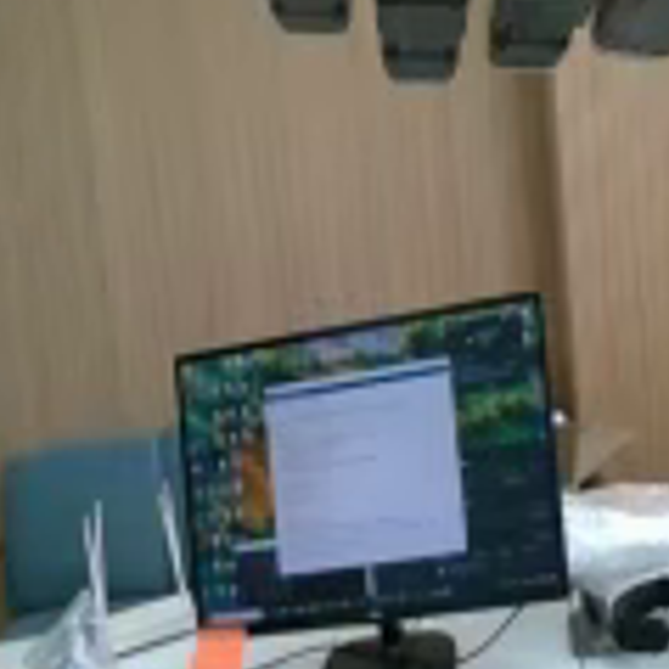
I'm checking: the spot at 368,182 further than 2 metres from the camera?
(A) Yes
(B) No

A

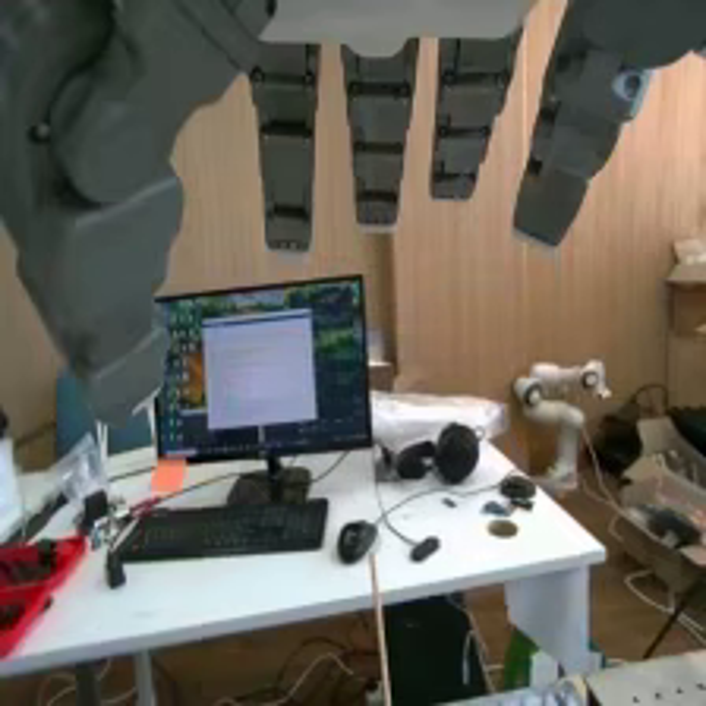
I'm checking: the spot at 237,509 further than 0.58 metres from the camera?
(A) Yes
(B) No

A

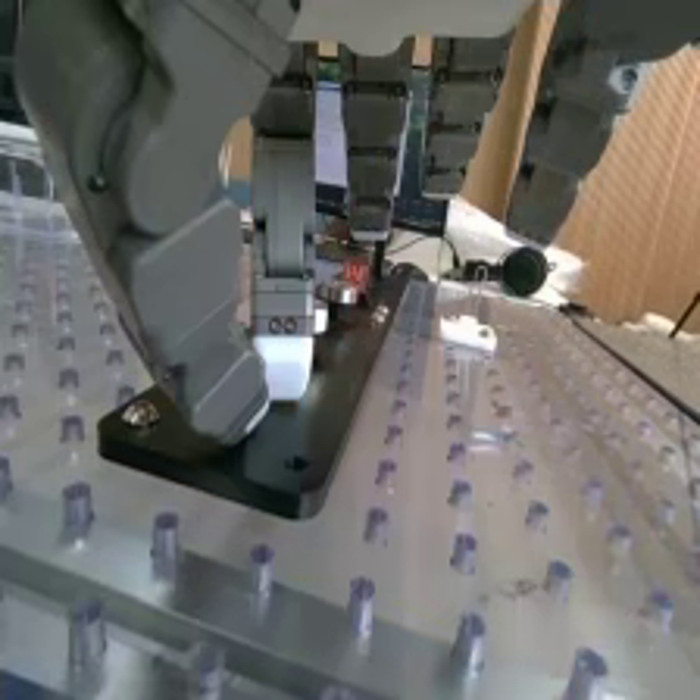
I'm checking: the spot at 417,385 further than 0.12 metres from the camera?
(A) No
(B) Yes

B

